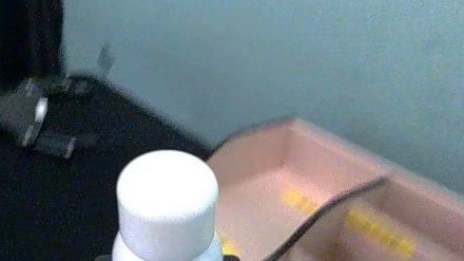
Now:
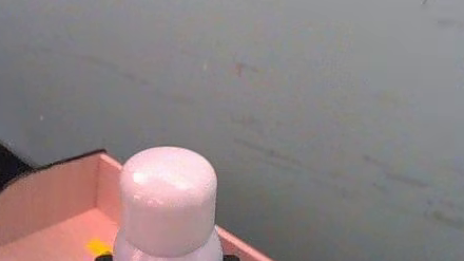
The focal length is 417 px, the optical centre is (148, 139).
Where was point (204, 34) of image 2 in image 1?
[392, 13]
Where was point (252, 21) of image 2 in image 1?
out of view
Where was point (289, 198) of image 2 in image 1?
out of view
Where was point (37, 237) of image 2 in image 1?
[242, 184]
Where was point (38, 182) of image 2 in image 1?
[247, 139]
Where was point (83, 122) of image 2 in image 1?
[256, 97]
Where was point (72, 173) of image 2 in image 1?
[271, 134]
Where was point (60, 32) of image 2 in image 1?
[238, 19]
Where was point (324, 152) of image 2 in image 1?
out of view
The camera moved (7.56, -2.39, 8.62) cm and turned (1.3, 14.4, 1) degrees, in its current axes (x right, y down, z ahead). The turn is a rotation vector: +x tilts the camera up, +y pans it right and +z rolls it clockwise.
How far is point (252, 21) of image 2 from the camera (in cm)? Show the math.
In image 1: out of view, so can't triangulate
Depth by eye ≈ 30.6 cm
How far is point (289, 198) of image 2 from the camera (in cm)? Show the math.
In image 1: out of view, so can't triangulate
Depth by eye ≈ 32.5 cm
